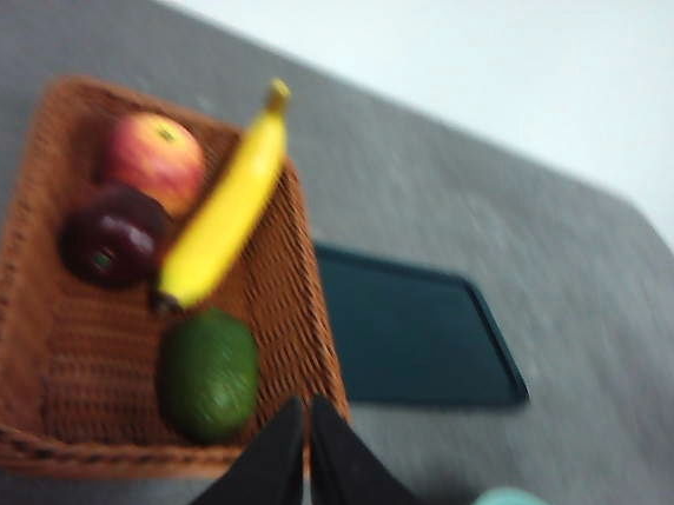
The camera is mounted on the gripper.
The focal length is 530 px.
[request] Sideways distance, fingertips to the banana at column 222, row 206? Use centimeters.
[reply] About 6.2 centimeters left, I think.
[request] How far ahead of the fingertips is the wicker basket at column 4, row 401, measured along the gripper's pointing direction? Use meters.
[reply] It's 0.104 meters.
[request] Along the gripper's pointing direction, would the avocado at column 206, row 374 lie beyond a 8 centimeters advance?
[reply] yes
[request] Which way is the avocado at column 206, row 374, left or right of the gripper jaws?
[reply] My answer: left.
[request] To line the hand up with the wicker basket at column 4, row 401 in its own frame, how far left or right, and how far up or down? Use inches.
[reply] Move the gripper 5.4 inches left and 2.5 inches down.
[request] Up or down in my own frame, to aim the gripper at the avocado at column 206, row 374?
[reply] For pointing at the avocado at column 206, row 374, the required vertical shift in the gripper frame is down.
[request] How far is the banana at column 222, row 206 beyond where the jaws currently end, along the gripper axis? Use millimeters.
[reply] Around 277 millimeters to go.
